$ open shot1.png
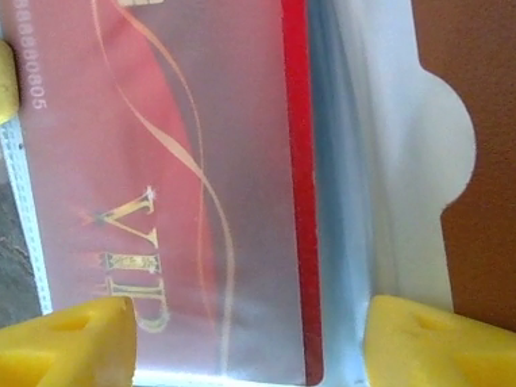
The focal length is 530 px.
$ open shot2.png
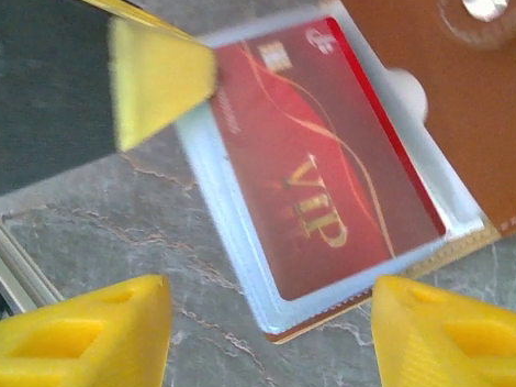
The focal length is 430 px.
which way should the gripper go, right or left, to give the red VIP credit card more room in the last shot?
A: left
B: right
A
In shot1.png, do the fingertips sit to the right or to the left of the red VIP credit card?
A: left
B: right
B
